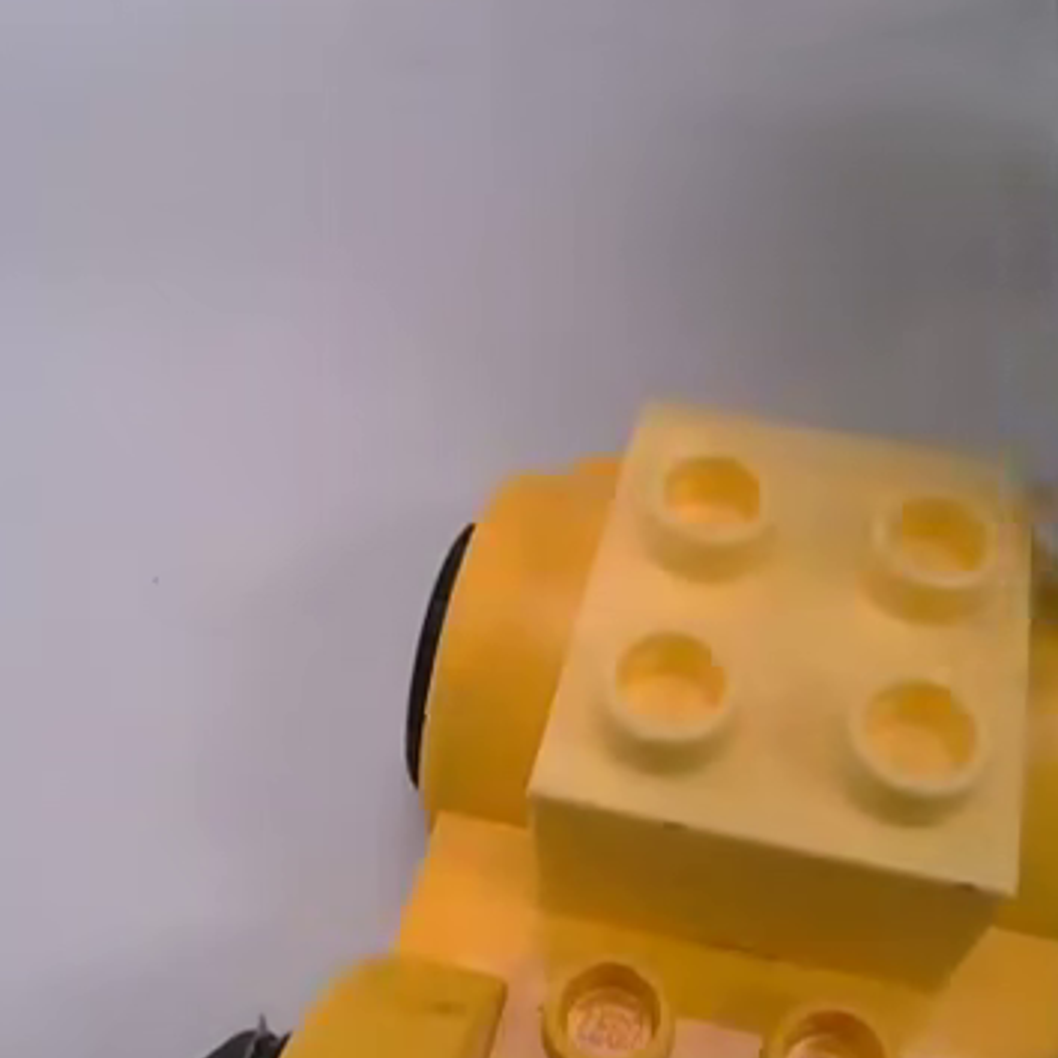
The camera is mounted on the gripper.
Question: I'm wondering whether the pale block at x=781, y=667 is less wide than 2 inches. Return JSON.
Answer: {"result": true}

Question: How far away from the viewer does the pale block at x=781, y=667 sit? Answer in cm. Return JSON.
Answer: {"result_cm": 7.6}

